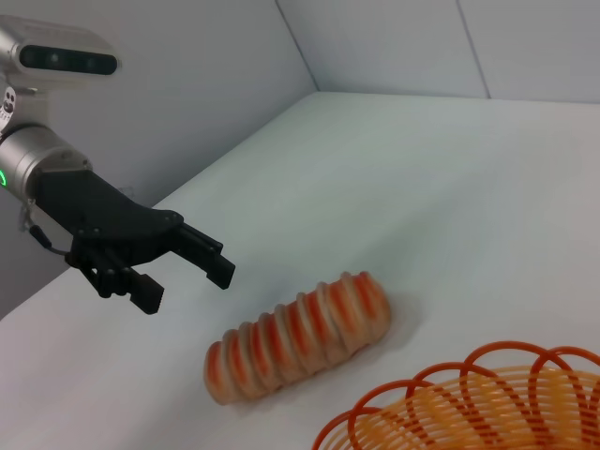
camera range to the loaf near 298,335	40 cm
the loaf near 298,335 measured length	15 cm
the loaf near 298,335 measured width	6 cm
